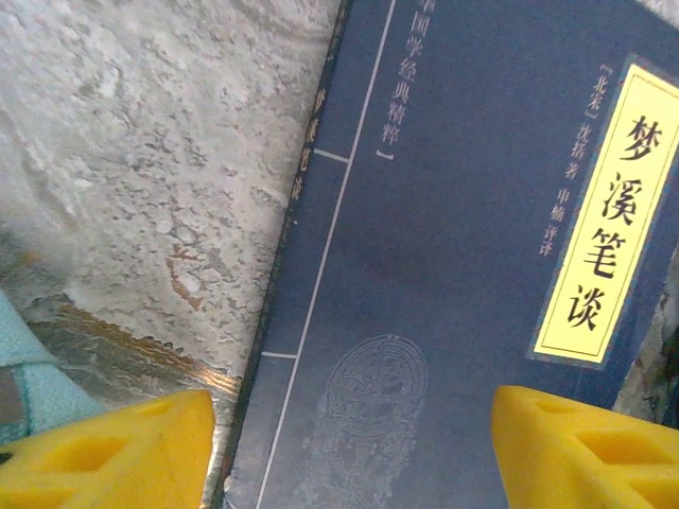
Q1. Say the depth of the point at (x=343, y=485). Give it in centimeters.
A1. Its depth is about 11.8 cm.

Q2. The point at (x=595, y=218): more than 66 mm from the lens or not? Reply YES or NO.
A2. YES

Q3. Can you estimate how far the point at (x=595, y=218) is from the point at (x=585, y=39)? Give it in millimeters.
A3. Just about 53 mm.

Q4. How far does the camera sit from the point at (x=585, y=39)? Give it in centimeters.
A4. Estimated at 11.5 cm.

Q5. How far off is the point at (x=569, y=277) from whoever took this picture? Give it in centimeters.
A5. Depth: 13.3 cm.

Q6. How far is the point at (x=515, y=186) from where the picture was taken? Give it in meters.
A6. Estimated at 0.117 m.

